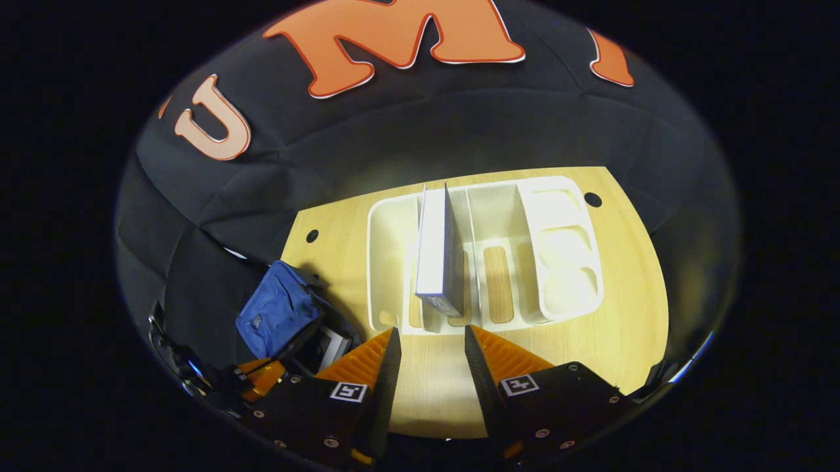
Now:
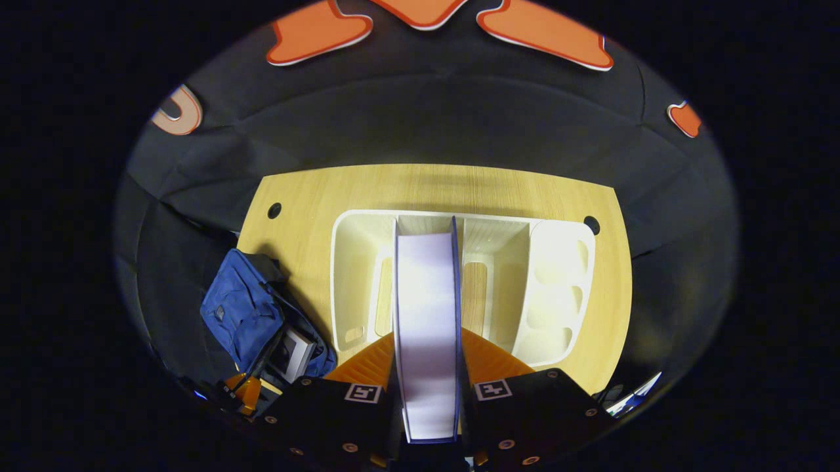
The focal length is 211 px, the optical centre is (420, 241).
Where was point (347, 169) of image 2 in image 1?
[374, 194]
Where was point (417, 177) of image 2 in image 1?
hidden
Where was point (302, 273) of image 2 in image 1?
[341, 278]
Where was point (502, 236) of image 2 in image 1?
[505, 213]
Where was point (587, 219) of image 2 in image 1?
[587, 195]
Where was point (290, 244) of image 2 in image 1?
[328, 260]
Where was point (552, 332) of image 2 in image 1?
[575, 272]
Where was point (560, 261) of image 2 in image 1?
[557, 210]
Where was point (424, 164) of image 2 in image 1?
[437, 181]
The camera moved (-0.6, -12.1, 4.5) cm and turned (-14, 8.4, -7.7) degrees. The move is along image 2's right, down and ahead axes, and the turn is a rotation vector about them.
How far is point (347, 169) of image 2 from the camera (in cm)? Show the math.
In image 1: (374, 194)
Lens distortion: too large to triangulate
Depth by eye ≈ 50.3 cm
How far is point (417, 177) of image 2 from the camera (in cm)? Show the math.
In image 1: hidden, so can't triangulate
Depth by eye ≈ 47.6 cm
